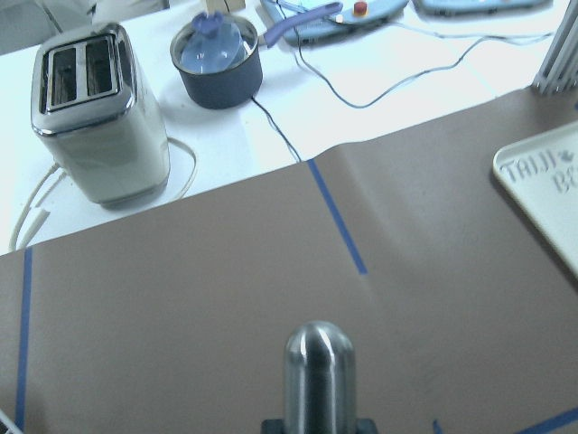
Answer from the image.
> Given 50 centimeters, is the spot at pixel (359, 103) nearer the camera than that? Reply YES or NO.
NO
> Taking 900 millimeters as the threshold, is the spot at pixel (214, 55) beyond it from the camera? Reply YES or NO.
NO
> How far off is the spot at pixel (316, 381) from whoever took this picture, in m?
0.128 meters
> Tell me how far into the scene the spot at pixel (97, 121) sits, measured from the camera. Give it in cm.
52.2 centimeters
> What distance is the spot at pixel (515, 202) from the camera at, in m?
0.541 meters
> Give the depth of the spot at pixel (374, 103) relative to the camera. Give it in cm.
71.6 centimeters
